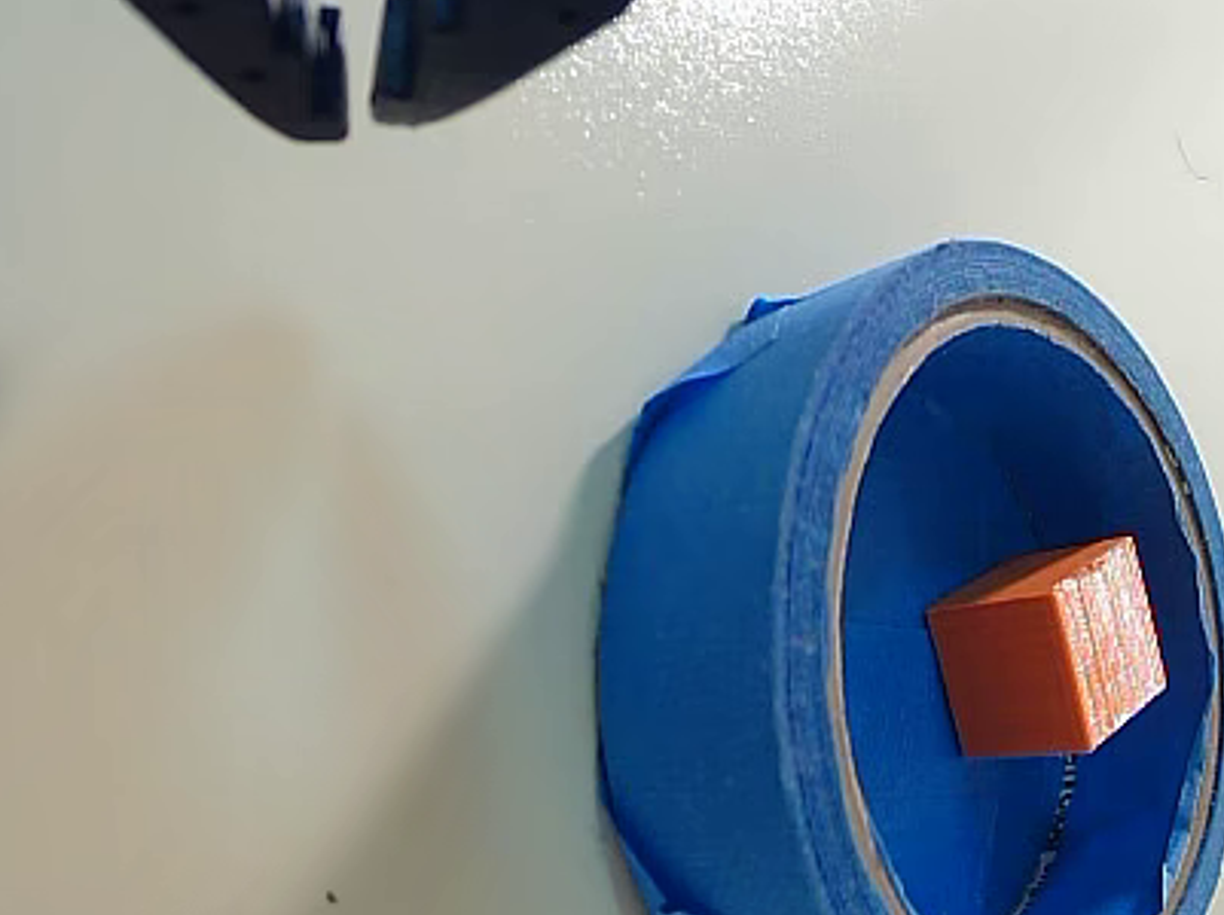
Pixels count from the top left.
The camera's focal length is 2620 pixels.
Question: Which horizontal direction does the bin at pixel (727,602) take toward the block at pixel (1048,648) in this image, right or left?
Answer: right

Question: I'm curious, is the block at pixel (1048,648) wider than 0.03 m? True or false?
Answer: false

